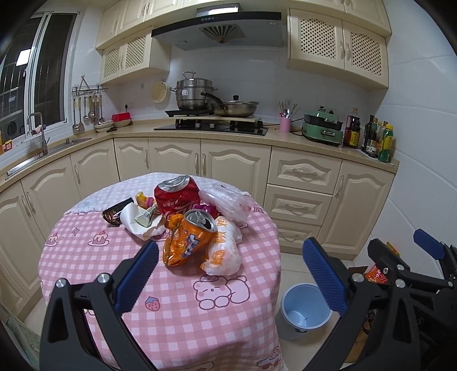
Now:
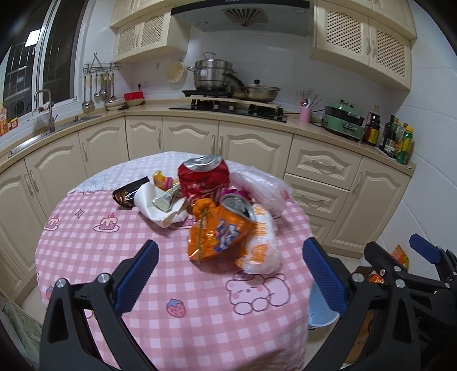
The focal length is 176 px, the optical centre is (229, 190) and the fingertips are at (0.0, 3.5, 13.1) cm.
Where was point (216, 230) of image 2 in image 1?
[185, 240]
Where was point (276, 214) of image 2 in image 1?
[243, 224]
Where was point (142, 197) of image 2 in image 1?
[126, 216]
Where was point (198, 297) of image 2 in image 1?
[170, 295]
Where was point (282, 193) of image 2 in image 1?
[242, 205]
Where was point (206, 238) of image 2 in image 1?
[178, 247]
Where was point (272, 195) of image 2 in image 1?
[231, 208]
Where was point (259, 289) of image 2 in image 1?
[221, 288]
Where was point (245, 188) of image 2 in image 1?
[211, 203]
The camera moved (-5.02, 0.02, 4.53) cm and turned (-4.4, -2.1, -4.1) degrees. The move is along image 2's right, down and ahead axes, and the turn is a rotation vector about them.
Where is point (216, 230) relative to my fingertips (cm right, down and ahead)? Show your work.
Same point in image 1: (185, 240)
Lens distortion: too large to triangulate
Estimated depth: about 21.4 cm
Right of the camera = (x - centre x) * depth / focal length = (216 - 229) * 21.4 / 176 = -1.6 cm
Down from the camera = (y - centre y) * depth / focal length = (230 - 190) * 21.4 / 176 = 4.9 cm
Offset = (right, down, depth) - fingertips = (-1.6, 4.9, 21.4) - (0.0, 3.5, 13.1) = (-1.6, 1.4, 8.3) cm
Between the fingers? no
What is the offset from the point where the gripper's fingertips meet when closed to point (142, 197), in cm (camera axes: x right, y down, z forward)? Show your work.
Same point in image 1: (126, 216)
Lens distortion: too large to triangulate
Estimated depth: about 27.5 cm
Right of the camera: about -15.0 cm
Down from the camera: about 1.2 cm
Offset = (right, down, depth) - fingertips = (-15.0, 1.2, 27.5) - (0.0, 3.5, 13.1) = (-15.0, -2.3, 14.4) cm
Between the fingers? no
